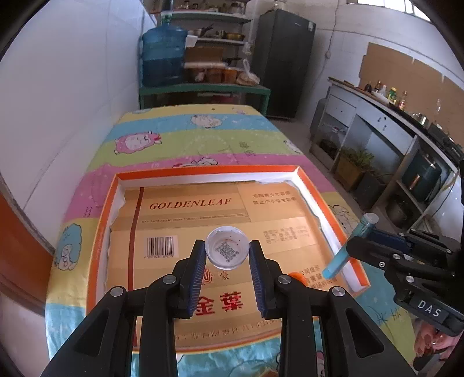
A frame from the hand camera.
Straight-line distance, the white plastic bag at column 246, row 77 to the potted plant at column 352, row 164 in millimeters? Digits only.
965
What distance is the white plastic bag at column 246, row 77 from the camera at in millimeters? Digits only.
942
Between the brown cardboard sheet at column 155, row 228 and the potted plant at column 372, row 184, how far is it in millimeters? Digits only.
1318
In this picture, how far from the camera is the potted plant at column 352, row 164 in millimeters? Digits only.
1079
